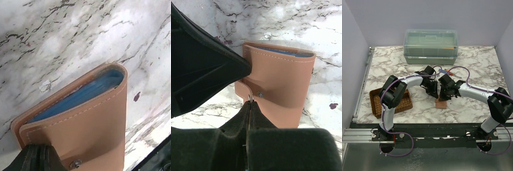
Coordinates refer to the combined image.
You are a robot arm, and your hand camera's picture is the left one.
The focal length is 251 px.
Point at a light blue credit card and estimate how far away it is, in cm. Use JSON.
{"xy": [81, 95], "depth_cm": 14.4}
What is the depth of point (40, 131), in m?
0.137
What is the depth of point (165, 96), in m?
0.247
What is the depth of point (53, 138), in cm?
14.4
